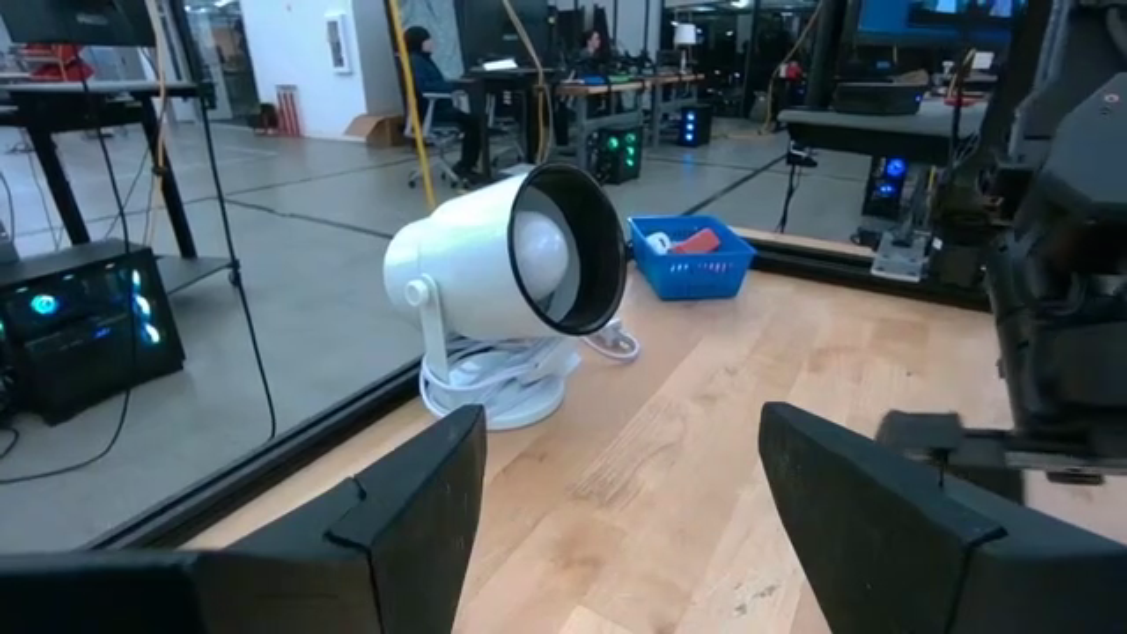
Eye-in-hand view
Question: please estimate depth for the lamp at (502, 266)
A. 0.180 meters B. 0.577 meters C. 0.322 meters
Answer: C. 0.322 meters

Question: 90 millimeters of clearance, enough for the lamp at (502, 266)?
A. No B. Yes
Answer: A. No

